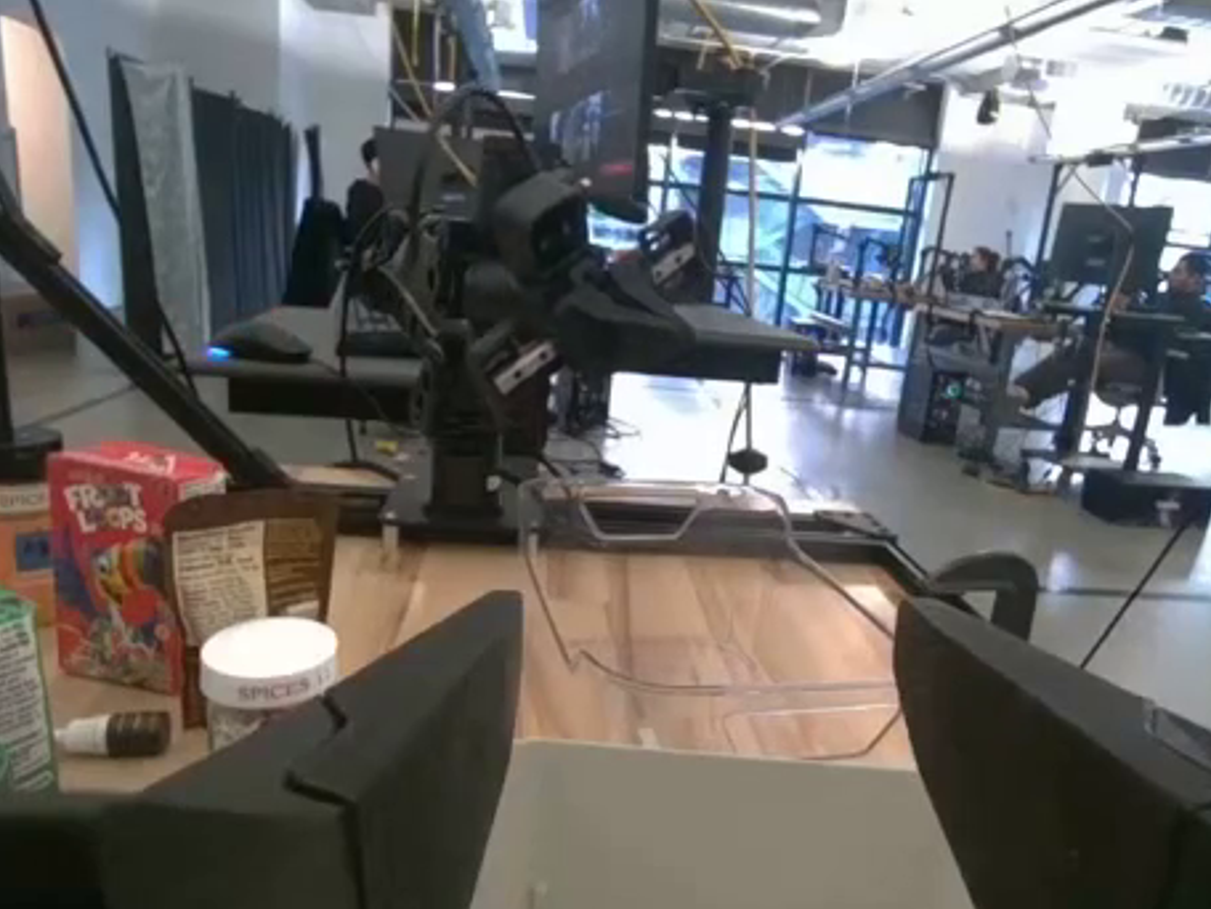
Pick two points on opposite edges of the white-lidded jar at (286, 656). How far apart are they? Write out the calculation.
Actual span ≈ 4.5 cm
Endpoints: (206, 697), (332, 634)
Span in pixels = √((332 - 206)² + (697 - 634)²) = 141 px
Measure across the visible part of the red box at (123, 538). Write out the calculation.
Actual span ≈ 12.5 cm
Endpoints: (96, 676), (142, 444)
Span in pixels = √((142 - 96)² + (676 - 444)²) = 237 px
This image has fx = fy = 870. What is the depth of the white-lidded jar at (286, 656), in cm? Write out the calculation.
Depth = focal length × actual span / span in pixels = 870 × 4.5 / 141 = 27.8 cm
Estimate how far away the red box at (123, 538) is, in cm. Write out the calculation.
Depth = focal length × actual span / span in pixels = 870 × 12.5 / 237 = 45.9 cm
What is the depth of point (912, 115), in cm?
475.3
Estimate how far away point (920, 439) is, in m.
5.185
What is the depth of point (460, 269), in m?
0.620
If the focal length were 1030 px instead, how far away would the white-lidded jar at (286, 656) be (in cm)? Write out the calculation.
Depth = focal length × actual span / span in pixels = 1030 × 4.5 / 141 = 32.9 cm
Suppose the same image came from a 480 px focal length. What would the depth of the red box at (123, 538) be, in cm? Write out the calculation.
Depth = focal length × actual span / span in pixels = 480 × 12.5 / 237 = 25.3 cm
